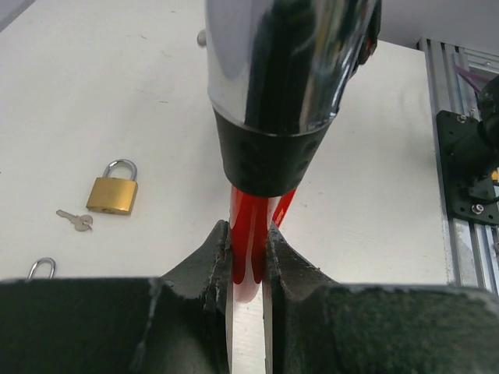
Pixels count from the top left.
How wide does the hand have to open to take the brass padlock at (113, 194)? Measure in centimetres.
approx. 4.8 cm

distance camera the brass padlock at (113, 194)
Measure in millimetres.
approx. 348 mm

